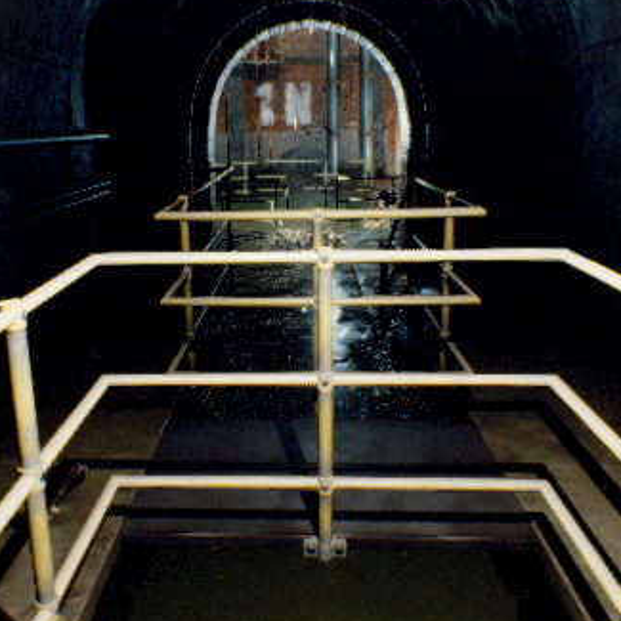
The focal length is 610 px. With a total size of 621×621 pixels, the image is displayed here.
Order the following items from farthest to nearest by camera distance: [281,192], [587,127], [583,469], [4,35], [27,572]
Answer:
[281,192], [587,127], [4,35], [583,469], [27,572]

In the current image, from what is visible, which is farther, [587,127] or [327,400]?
[587,127]

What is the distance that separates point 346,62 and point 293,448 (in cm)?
2204

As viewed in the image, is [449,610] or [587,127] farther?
[587,127]

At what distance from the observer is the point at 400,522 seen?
2.83 m

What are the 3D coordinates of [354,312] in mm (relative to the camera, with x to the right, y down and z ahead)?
(602, -11, 8992)

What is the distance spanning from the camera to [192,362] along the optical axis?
14.3 feet

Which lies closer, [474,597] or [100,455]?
[100,455]

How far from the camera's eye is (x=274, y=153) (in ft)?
78.9

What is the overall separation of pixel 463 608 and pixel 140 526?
6.57 ft

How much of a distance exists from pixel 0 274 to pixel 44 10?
6.69 ft

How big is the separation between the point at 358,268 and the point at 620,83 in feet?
22.3

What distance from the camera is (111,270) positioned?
801 cm

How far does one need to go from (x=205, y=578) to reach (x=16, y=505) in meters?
2.46

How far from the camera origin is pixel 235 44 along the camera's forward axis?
9121 millimetres

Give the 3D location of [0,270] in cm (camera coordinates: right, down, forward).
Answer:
(-227, -30, 430)

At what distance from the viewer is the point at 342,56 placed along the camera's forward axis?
22819mm

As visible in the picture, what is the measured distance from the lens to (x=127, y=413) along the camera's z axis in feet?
12.3

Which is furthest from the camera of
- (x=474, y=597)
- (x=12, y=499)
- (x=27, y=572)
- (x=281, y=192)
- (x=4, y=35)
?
(x=281, y=192)

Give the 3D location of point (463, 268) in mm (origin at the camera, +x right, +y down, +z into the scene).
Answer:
(2137, -638, 8854)

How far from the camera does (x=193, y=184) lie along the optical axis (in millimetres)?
9789

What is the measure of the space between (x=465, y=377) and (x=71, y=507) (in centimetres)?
188

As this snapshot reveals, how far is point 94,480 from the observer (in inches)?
121
